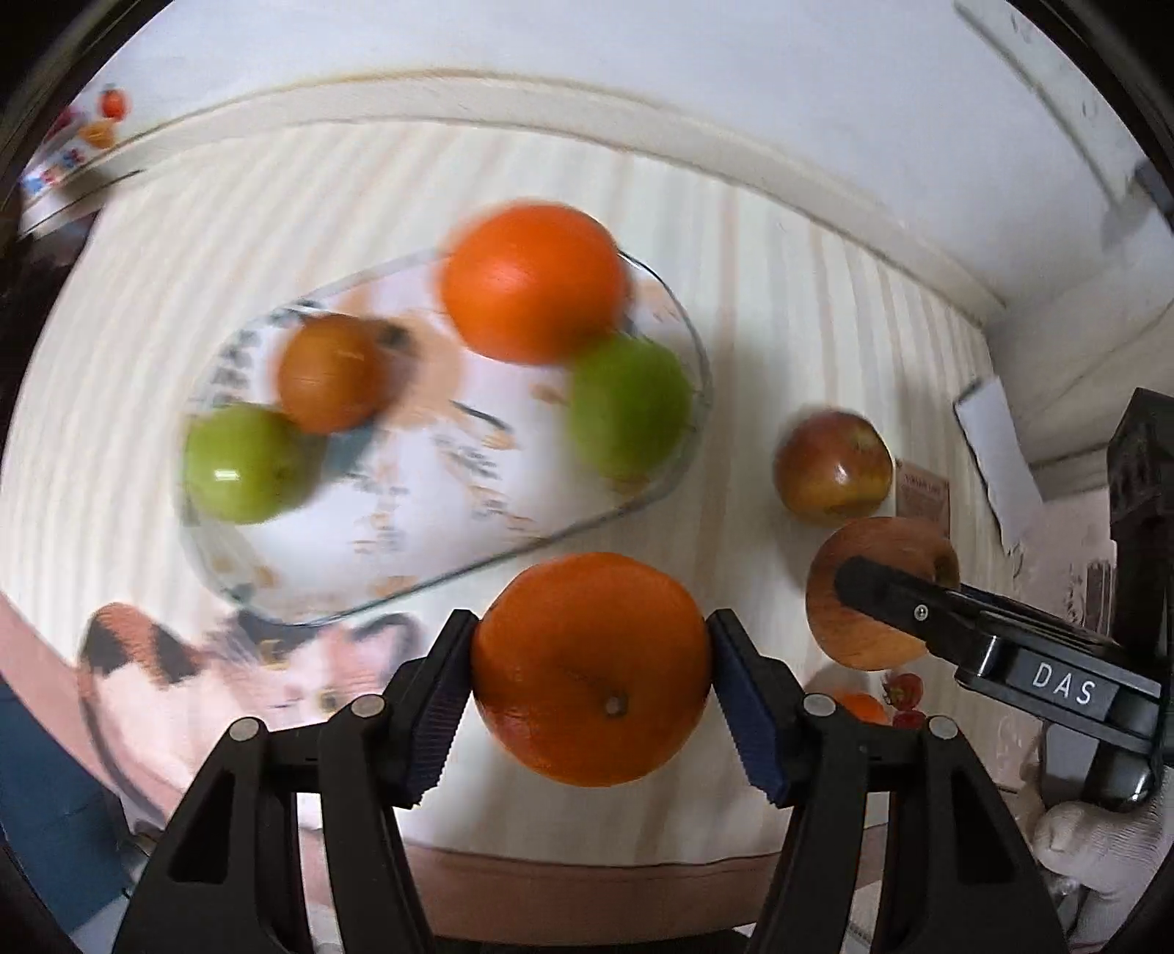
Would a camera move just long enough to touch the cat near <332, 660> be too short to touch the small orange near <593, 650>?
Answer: no
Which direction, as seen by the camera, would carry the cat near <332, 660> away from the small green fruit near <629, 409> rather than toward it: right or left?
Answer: left
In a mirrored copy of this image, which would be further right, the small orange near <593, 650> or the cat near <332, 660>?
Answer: the cat
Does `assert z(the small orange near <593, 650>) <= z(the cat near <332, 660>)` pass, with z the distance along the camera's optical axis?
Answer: yes
